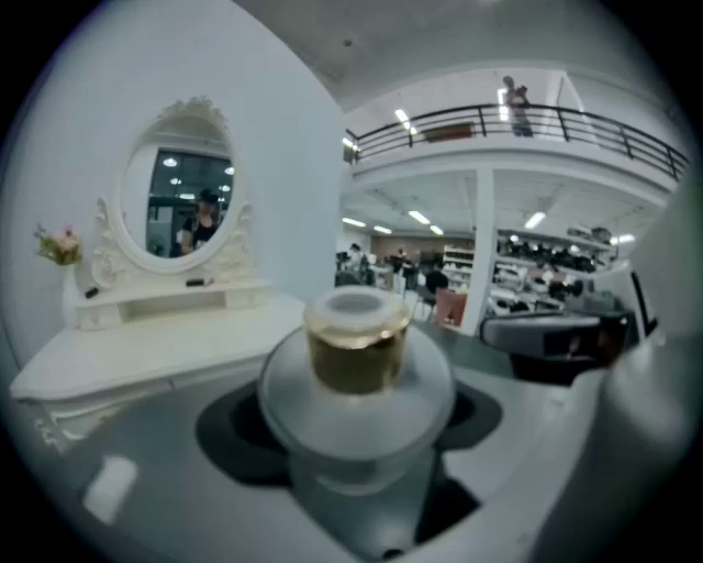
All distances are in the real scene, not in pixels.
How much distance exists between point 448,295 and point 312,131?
2551mm

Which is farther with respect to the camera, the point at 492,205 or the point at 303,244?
the point at 492,205

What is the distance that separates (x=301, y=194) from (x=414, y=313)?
3.11 metres

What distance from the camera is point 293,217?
828 mm

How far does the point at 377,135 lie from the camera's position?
283.8cm

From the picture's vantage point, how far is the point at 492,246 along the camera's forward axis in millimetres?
1722

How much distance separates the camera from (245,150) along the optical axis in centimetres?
55.6

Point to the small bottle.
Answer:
[357,355]

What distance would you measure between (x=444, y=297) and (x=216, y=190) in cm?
281.9

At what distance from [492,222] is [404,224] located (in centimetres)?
362.7

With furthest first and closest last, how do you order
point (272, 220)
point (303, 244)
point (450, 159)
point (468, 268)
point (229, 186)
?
point (468, 268) > point (450, 159) > point (303, 244) > point (272, 220) > point (229, 186)

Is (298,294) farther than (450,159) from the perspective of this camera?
No

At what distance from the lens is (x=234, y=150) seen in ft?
1.58

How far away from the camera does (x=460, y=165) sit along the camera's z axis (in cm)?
180.9

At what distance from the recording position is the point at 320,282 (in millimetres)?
1043

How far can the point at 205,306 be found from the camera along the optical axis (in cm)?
48.4

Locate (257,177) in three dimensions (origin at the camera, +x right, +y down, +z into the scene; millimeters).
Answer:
(-440, -486, 638)

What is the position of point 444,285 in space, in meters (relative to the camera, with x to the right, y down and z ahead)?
(1.633, 0.065, 2.716)
